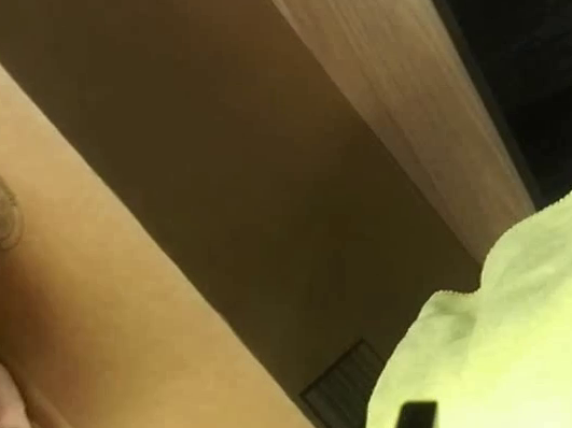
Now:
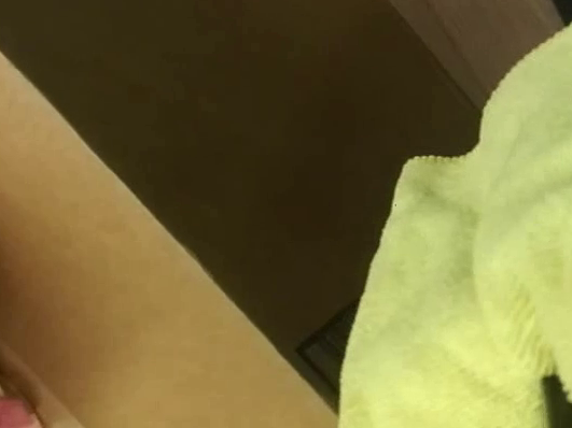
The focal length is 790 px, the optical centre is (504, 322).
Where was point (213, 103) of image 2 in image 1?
[235, 201]
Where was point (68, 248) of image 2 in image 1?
[114, 312]
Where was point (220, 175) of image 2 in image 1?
[241, 259]
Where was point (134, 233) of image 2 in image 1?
[177, 303]
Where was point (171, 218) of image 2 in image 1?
[209, 292]
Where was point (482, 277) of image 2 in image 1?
[477, 345]
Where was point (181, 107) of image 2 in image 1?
[212, 204]
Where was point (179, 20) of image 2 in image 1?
[207, 135]
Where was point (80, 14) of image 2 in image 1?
[138, 132]
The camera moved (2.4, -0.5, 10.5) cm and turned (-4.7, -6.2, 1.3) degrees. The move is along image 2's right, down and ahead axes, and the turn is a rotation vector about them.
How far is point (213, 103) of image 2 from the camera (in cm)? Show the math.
Same point in image 1: (235, 201)
Lens distortion: small
Without the rotation = (235, 201) rotated by (4.7, 6.2, -1.3) degrees = (321, 144)
Shift in x = 321 - 213 = 108 px
Pixels from centre = 321 - 504 = -183 px
Depth = (focal length × move right - pixels from centre × move ahead) / shift = (790 × 2.4 - (-183) × 10.5) / 108 = (1896 - (-1921.5)) / 108 = 3817.5 / 108 = 35.3 cm
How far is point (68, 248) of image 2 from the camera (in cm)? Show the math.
Same point in image 1: (114, 312)
Lens distortion: small
Without the rotation = (114, 312) rotated by (4.7, 6.2, -1.3) degrees = (213, 256)
Shift in x = 213 - 68 = 145 px
Pixels from centre = 213 - 504 = -291 px
Depth = (focal length × move right - pixels from centre × move ahead) / shift = (790 × 2.4 - (-291) × 10.5) / 145 = (1896 - (-3055.5)) / 145 = 4951.5 / 145 = 34.1 cm
